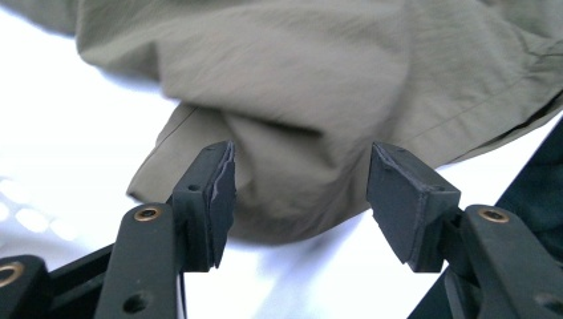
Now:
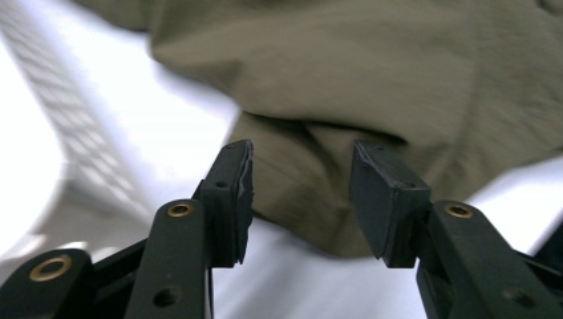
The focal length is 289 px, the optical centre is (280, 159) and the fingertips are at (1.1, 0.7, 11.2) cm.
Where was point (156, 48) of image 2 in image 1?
[84, 50]
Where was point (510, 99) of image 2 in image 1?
[446, 90]
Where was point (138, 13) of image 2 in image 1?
[65, 15]
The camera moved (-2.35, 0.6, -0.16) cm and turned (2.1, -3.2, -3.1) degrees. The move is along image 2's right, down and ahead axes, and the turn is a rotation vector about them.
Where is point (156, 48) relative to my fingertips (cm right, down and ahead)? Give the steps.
Match in image 1: (84, 50)
Lens distortion: small
With the camera's turn undone = (84, 50) rotated by (-2.1, 3.2, 3.1) degrees = (115, 56)
Parallax in x = 115 - 156 = -41 px
Pixels from centre = 115 - 280 = -165 px
Depth = (focal length * move right - pixels from centre * move ahead) / parallax = (289 * (-2.35) - (-165) * (-0.16)) / (-41) = (-679.15 - 26.4) / (-41) = -705.55 / (-41) = 17.2 cm
Right of the camera = (x - centre x) * depth / focal length = (156 - 280) * 17.2 / 289 = -7.4 cm
Down from the camera = (y - centre y) * depth / focal length = (48 - 159) * 17.2 / 289 = -6.6 cm
Offset = (right, down, depth) - fingertips = (-7.4, -6.6, 17.2) - (1.1, 0.7, 11.2) = (-8.5, -7.3, 6.0) cm
Between the fingers? no
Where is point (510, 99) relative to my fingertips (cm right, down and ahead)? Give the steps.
Match in image 1: (446, 90)
Lens distortion: small
With the camera's turn undone = (446, 90) rotated by (-2.1, 3.2, 3.1) degrees = (470, 109)
Parallax in x = 470 - 510 = -40 px
Pixels from centre = 470 - 280 = 190 px
Depth = (focal length * move right - pixels from centre * move ahead) / parallax = (289 * (-2.35) - 190 * (-0.16)) / (-40) = (-679.15 - (-30.4)) / (-40) = -648.75 / (-40) = 16.2 cm
Right of the camera ~ 13.1 cm
Down from the camera ~ -3.4 cm
Offset = (right, down, depth) - fingertips = (13.1, -3.4, 16.2) - (1.1, 0.7, 11.2) = (12.0, -4.1, 5.0) cm
Between the fingers? no
